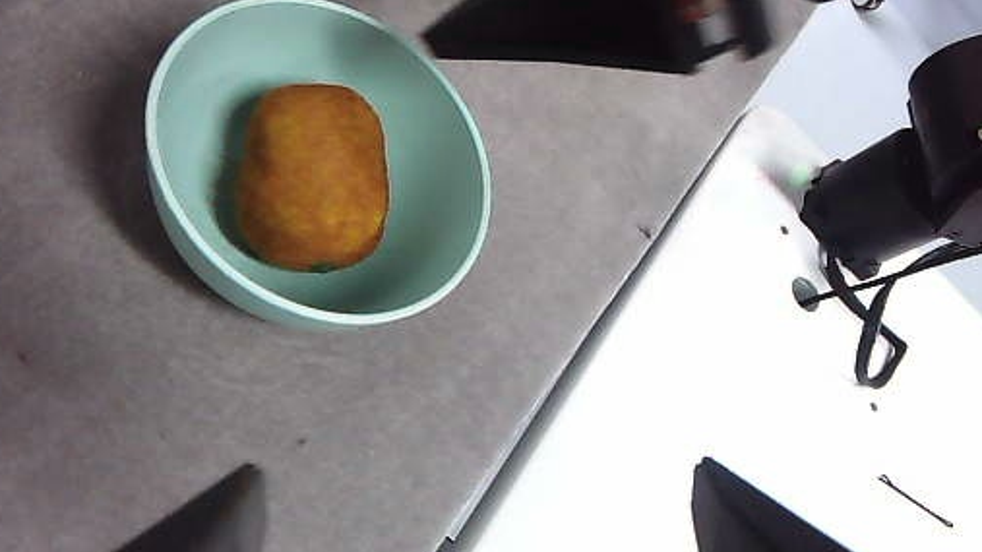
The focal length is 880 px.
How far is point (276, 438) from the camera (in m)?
0.308
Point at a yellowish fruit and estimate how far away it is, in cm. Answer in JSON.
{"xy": [314, 175], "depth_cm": 30.3}
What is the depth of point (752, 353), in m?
0.444
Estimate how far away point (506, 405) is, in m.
0.360
